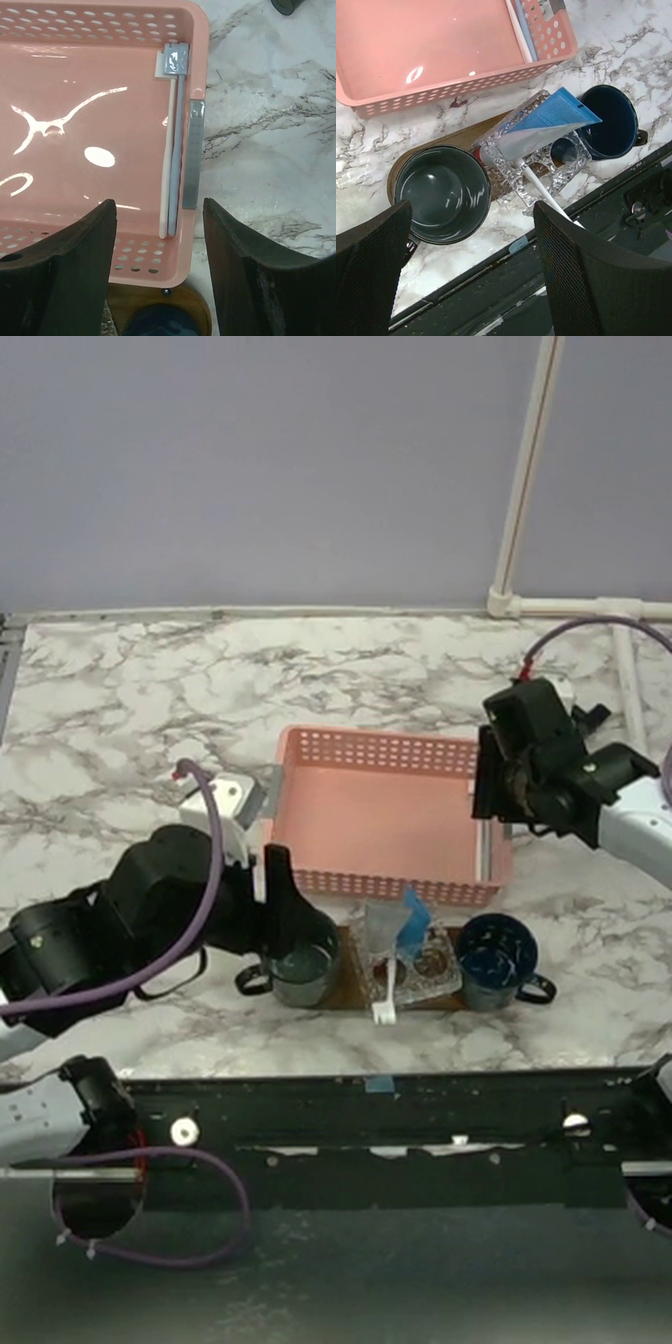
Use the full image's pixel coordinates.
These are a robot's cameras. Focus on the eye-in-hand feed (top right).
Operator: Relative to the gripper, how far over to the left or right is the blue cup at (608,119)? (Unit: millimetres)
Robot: Right: 173 millimeters
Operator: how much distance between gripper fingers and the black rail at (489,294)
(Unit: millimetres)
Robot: 268 millimeters
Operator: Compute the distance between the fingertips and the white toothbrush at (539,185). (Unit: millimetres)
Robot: 150 millimeters
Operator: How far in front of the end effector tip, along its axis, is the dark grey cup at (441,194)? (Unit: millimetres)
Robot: 109 millimeters
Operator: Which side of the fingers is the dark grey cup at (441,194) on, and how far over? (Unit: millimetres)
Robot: Left: 44 millimeters
